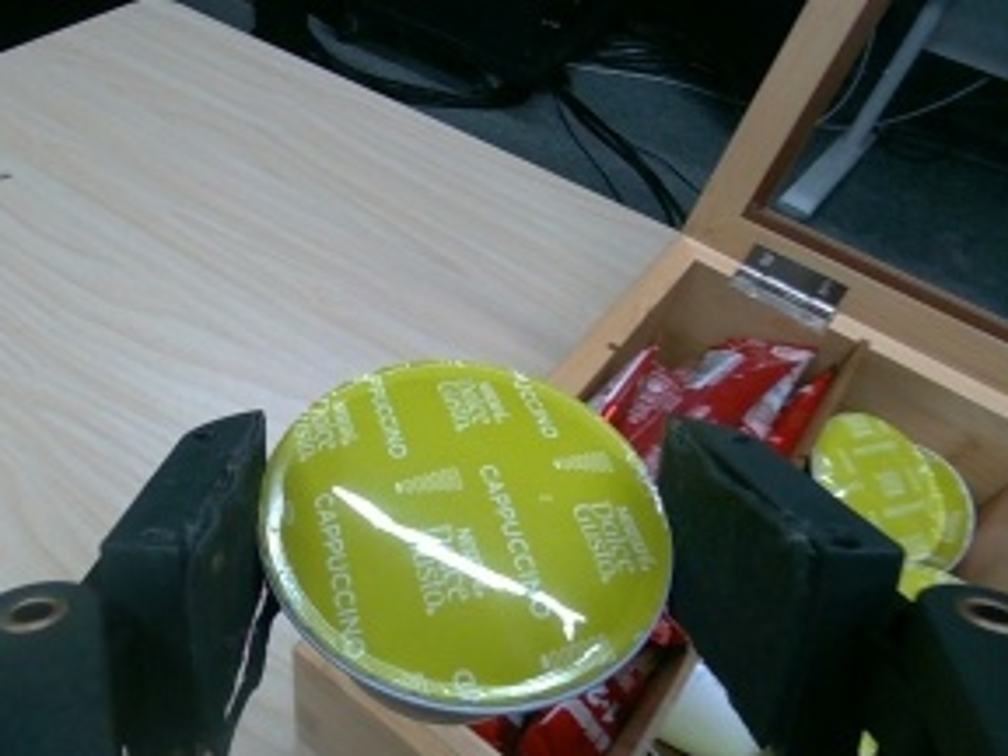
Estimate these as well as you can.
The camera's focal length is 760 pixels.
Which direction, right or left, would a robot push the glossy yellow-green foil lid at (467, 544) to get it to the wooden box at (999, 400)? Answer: right
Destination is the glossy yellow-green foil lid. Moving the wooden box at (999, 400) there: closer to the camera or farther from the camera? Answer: closer
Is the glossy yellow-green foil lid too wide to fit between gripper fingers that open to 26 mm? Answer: yes
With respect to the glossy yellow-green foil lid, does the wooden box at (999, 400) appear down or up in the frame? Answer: up
